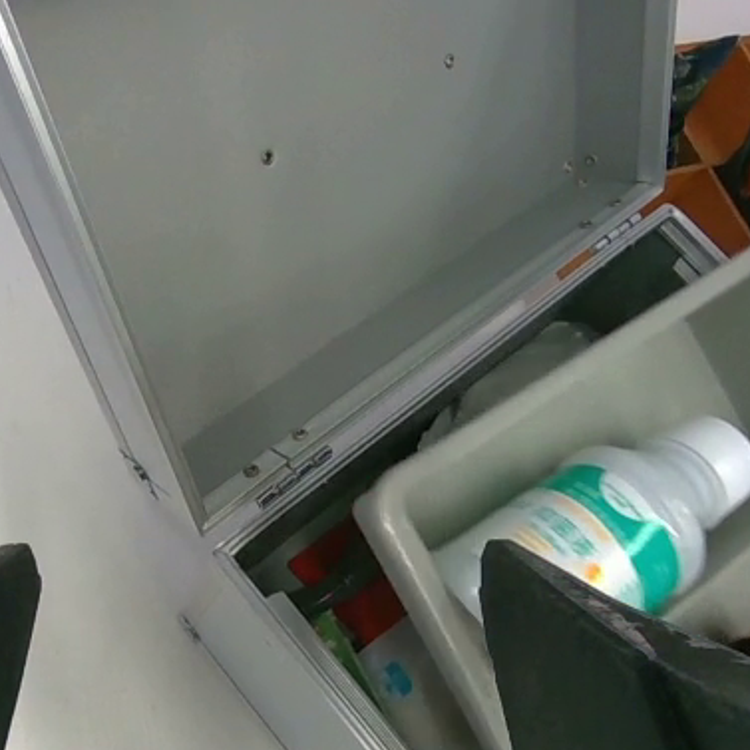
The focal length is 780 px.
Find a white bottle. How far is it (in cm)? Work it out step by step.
Pixel: (623, 518)
Endpoints: (564, 464), (663, 606)
Span in pixels = sqrt((663 - 564)**2 + (606 - 464)**2) = 173 px
Real span ~ 4.5 cm
Depth = focal length * real span / span in pixels = 780 * 4.5 / 173 = 20.3 cm
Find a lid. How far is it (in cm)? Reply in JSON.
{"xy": [323, 176], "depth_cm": 25.4}
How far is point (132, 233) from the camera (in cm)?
22.1
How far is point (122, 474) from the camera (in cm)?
35.8
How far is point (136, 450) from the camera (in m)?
0.237
